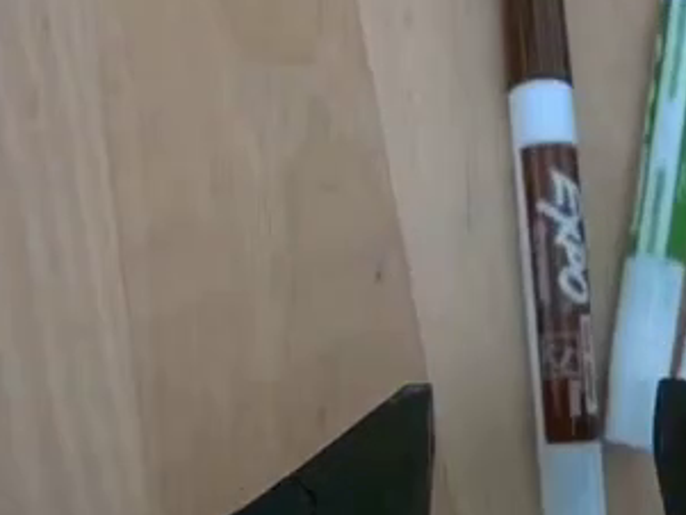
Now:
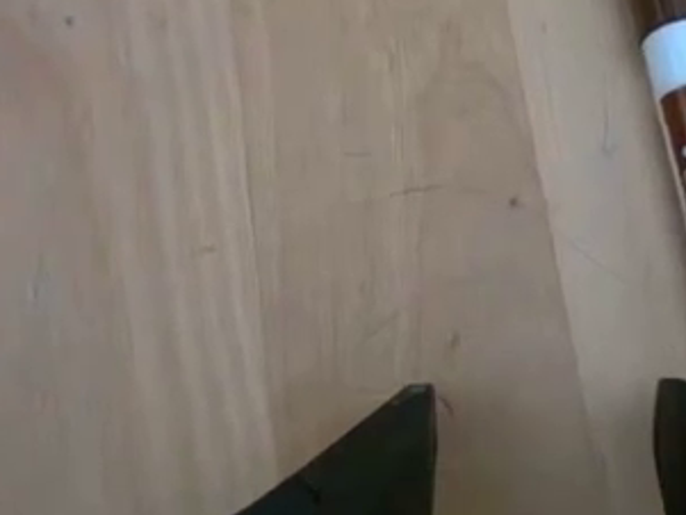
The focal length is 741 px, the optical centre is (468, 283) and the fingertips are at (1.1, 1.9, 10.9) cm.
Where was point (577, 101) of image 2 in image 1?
[441, 165]
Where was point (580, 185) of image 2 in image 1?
[441, 257]
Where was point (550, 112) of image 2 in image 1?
[414, 179]
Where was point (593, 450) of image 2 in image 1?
[451, 507]
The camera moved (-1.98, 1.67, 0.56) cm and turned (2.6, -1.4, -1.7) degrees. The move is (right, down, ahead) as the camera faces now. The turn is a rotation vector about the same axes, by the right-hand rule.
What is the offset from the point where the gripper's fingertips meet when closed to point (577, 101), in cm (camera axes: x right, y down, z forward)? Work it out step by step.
Same point in image 1: (441, 165)
Lens distortion: small
With the camera's turn undone = (441, 165) rotated by (-2.6, 1.4, 1.7) degrees = (462, 199)
Shift in x = 462 - 577 = -115 px
Pixels from centre = 462 - 468 = -6 px
Depth = (focal length · move right - pixels from centre · move ahead) / shift = (741 · (-1.98) - (-6) · 0.56) / (-115) = (-1467.18 - (-3.36)) / (-115) = -1463.82 / (-115) = 12.7 cm
Right of the camera = (x - centre x) · depth / focal length = (577 - 468) · 12.7 / 741 = 1.9 cm
Down from the camera = (y - centre y) · depth / focal length = (101 - 283) · 12.7 / 741 = -3.1 cm
From the fingertips = (right, down, depth) - fingertips = (1.9, -3.1, 12.7) - (1.1, 1.9, 10.9) = (0.8, -5.0, 1.8) cm
If I closed now, would that point be between the fingertips? no
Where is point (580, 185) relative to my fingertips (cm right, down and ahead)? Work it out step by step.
Same point in image 1: (441, 257)
Lens distortion: small
With the camera's turn undone = (441, 257) rotated by (-2.6, 1.4, 1.7) degrees = (459, 290)
Shift in x = 459 - 580 = -121 px
Pixels from centre = 459 - 468 = -9 px
Depth = (focal length · move right - pixels from centre · move ahead) / shift = (741 · (-1.98) - (-9) · 0.56) / (-121) = (-1467.18 - (-5.04)) / (-121) = -1462.14 / (-121) = 12.1 cm
Right of the camera = (x - centre x) · depth / focal length = (580 - 468) · 12.1 / 741 = 1.8 cm
Down from the camera = (y - centre y) · depth / focal length = (185 - 283) · 12.1 / 741 = -1.6 cm
From the fingertips = (right, down, depth) - fingertips = (1.8, -1.6, 12.1) - (1.1, 1.9, 10.9) = (0.7, -3.5, 1.2) cm
If I closed now, would that point be between the fingertips? no
